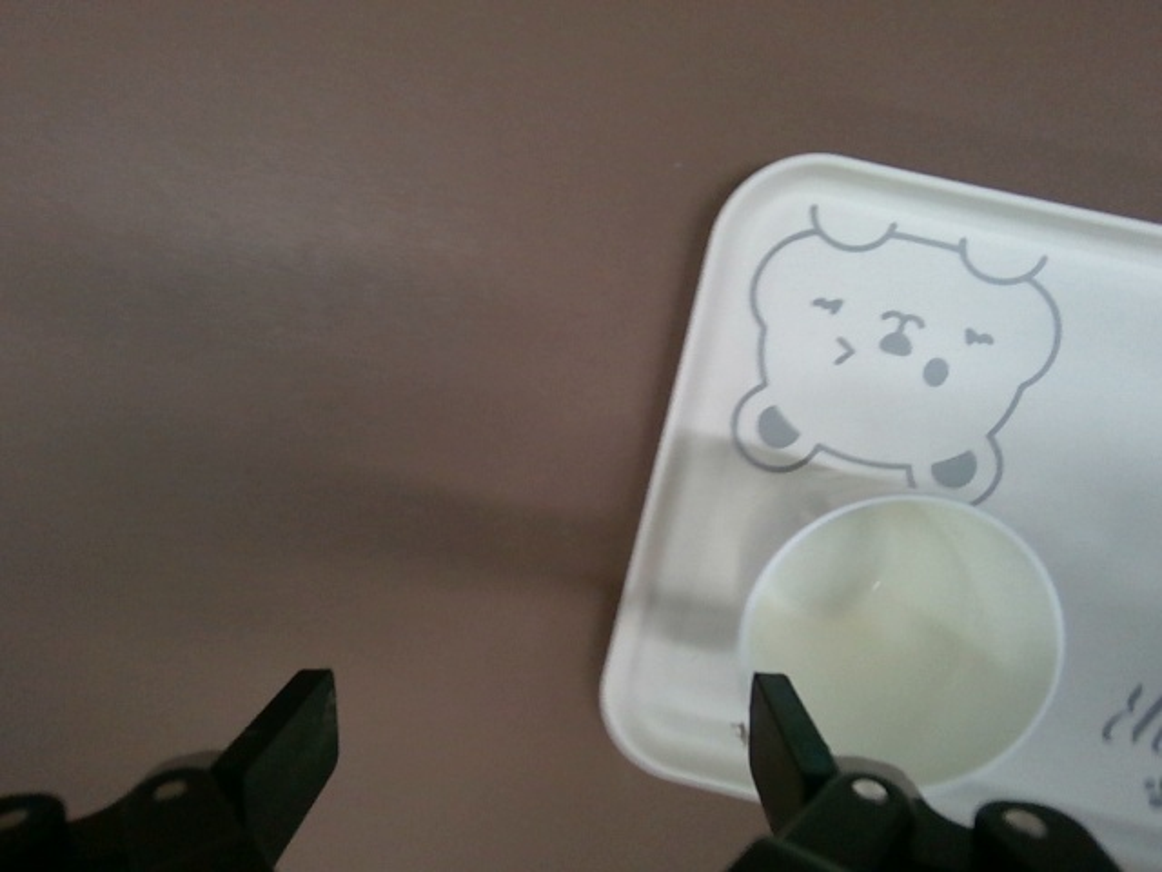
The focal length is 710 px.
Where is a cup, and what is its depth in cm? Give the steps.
Pixel: (903, 645)
Opposite edges: (798, 535), (1027, 731)
Apparent size = sqrt((1027 - 798)^2 + (731 - 535)^2) = 301 px
Real size: about 9.2 cm
Distance from the camera = focal length * real size / apparent size = 710 * 9.2 / 301 = 21.7 cm
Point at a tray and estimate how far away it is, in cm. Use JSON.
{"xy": [727, 329], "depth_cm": 24.0}
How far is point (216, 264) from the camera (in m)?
0.254
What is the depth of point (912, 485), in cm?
24.4
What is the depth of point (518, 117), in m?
0.238
